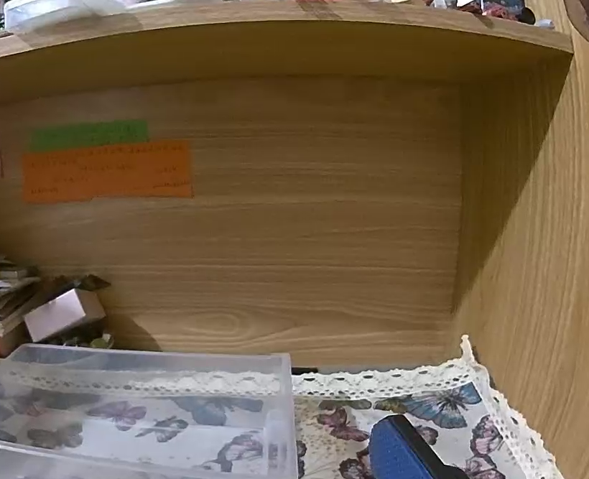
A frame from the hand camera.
1. How far away from the viewer does the surface at (x=273, y=430) sit?
Roughly 38.2 centimetres from the viewpoint.
2. Would you say the surface at (x=307, y=477) lies more than 76 centimetres from where the camera is?
no
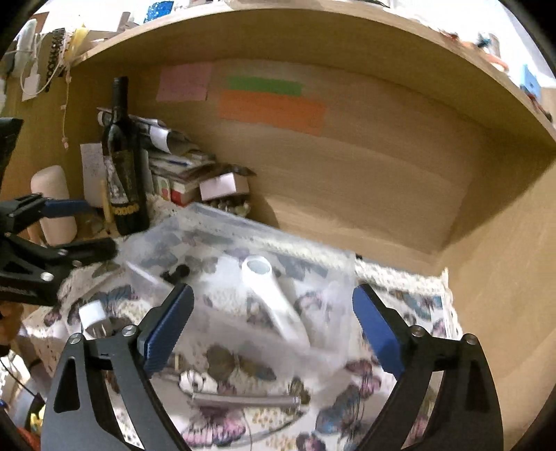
3. How far away from the viewer does the surface at (x=336, y=79) sit?
Roughly 28.4 centimetres from the viewpoint.
4. Would you say the surface at (x=369, y=228) lies more than 90 centimetres from where the camera is?
no
